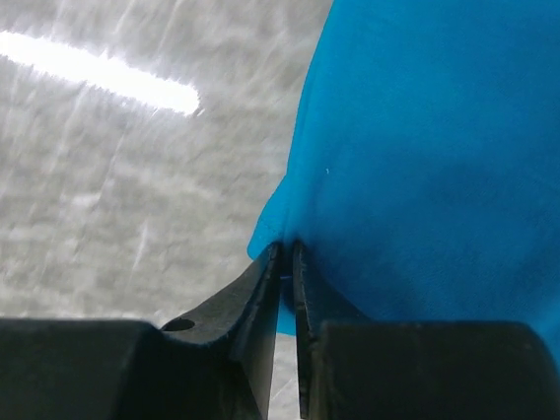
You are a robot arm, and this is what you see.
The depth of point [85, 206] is 16 centimetres.
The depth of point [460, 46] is 10 centimetres.
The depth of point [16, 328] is 4 centimetres.
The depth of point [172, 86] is 13 centimetres.
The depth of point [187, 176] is 15 centimetres.
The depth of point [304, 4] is 11 centimetres.
